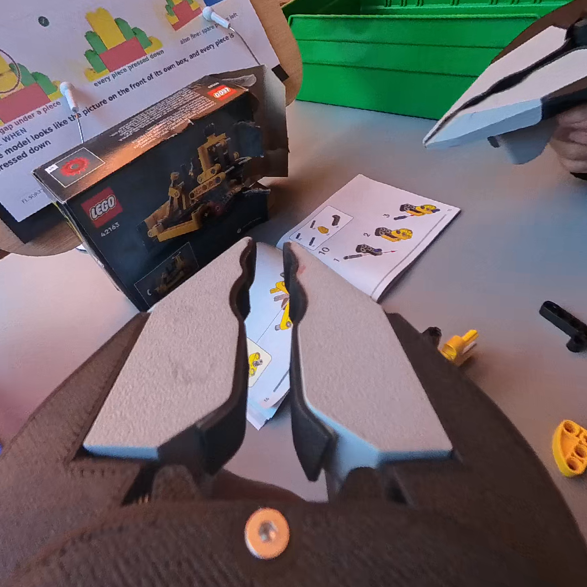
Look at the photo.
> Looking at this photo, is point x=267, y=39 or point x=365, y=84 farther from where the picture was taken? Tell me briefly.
Probably point x=365, y=84.
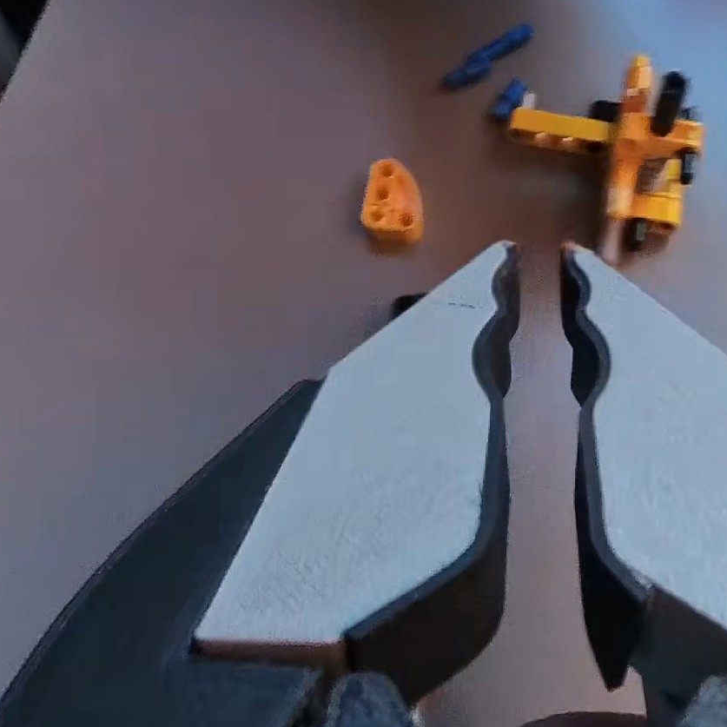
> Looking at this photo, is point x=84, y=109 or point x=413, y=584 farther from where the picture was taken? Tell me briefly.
Probably point x=84, y=109.
